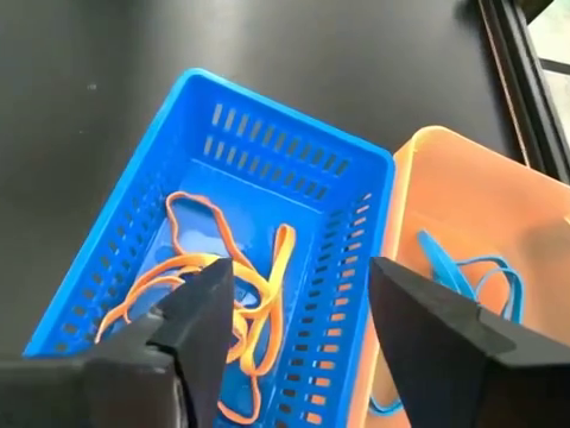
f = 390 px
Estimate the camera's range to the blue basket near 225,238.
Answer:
~21.0cm
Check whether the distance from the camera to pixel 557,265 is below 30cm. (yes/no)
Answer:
yes
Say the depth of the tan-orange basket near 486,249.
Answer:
~26.3cm
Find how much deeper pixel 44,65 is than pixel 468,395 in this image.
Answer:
~15.7cm
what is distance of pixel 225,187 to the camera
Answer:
~22.4cm
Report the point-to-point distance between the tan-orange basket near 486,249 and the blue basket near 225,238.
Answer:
~17.4cm
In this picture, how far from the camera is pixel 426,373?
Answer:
~7.7cm
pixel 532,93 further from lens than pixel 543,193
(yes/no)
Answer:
yes
